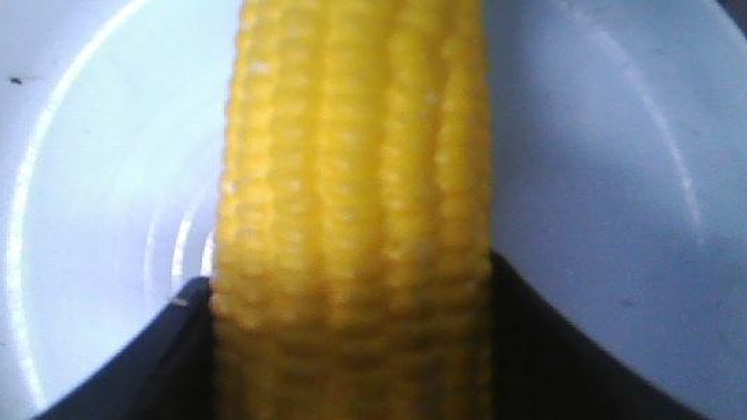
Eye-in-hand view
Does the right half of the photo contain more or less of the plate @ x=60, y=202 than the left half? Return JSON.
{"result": "less"}
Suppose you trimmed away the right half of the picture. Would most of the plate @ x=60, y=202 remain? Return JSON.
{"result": "yes"}
